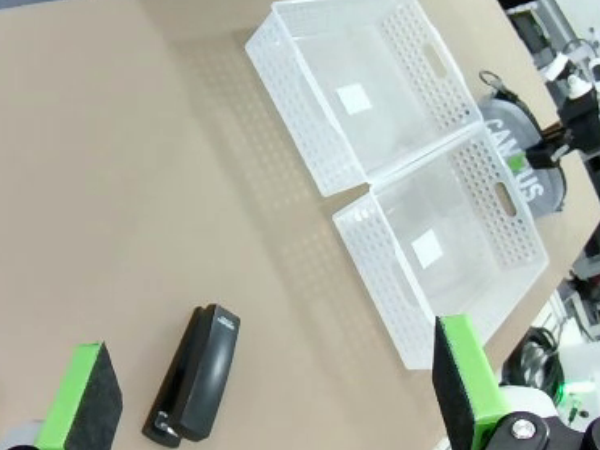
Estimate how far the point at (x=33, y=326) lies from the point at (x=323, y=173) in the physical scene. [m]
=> about 0.340 meters
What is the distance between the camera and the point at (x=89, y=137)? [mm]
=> about 481 millimeters
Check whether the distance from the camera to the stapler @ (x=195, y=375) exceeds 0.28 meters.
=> yes
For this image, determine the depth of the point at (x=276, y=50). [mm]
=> about 591 millimeters
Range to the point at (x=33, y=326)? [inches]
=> about 16.0 inches
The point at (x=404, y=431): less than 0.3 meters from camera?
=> no
